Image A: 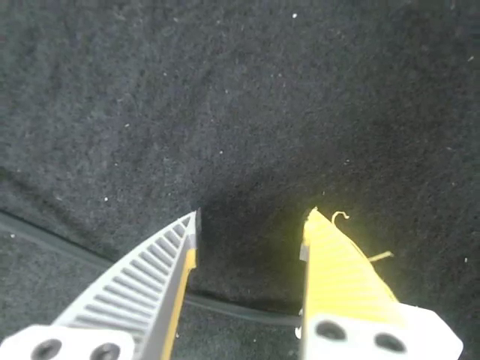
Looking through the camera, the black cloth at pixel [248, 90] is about 11.6 cm away.
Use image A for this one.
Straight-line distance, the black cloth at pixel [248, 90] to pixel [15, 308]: 12.2 cm.
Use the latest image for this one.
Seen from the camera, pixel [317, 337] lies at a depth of 6.6 cm.
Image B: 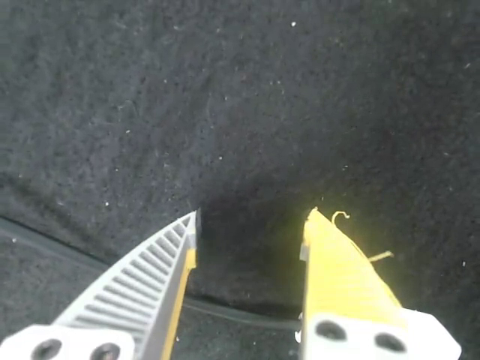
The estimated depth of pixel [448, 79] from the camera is 11.9 cm.
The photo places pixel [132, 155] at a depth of 12.1 cm.
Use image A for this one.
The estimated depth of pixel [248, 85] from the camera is 11.6 cm.
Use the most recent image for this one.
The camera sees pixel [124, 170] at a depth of 12.2 cm.
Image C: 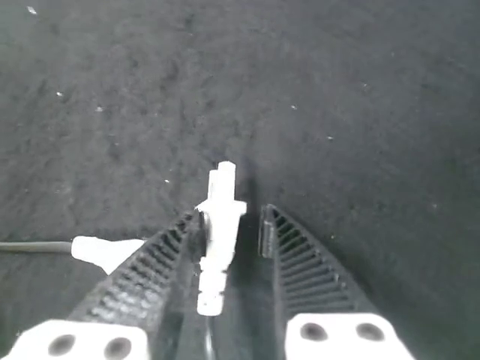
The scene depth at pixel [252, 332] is 13.1 cm.
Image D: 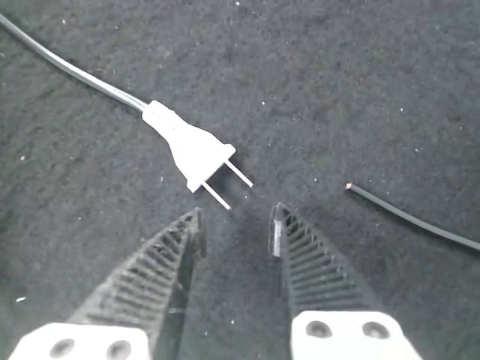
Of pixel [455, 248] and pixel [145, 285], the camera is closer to pixel [145, 285].
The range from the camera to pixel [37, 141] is 14.7 cm.
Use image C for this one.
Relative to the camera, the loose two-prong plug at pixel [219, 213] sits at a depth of 11.8 cm.
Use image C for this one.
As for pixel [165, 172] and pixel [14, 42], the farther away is pixel [14, 42].
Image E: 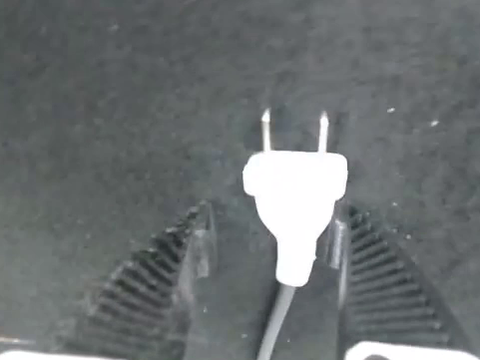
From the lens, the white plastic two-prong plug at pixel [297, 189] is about 11.1 cm away.
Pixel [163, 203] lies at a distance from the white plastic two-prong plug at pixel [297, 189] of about 3.6 cm.
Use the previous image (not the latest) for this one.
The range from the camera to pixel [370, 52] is 14.7 cm.
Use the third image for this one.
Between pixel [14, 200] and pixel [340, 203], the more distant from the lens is pixel [14, 200].
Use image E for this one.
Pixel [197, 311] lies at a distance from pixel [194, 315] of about 0.2 cm.
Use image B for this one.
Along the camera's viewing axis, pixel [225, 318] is 13.9 cm out.
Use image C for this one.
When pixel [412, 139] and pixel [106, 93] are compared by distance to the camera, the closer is pixel [412, 139].
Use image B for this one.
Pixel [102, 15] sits 11.0 cm from the camera.
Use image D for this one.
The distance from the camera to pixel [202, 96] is 14.7 cm.
